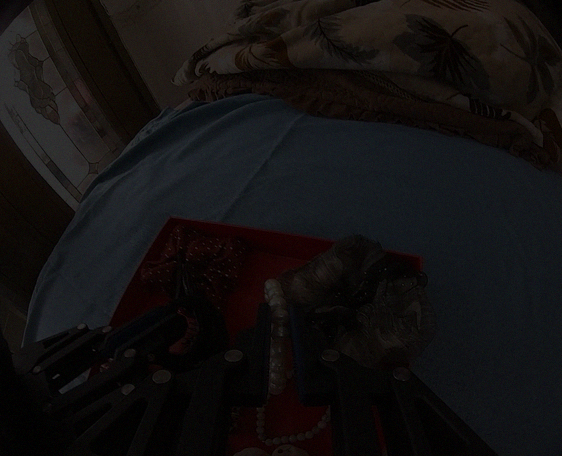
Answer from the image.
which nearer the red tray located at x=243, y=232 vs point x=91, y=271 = The red tray located at x=243, y=232
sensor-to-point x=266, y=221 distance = 236 millimetres
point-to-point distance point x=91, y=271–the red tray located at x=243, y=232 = 266 millimetres
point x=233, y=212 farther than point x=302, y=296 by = 114 millimetres
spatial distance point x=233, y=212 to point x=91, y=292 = 232 millimetres
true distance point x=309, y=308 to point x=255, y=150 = 259 millimetres
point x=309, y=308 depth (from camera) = 133 millimetres
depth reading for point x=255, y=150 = 327 millimetres
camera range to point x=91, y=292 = 231 millimetres
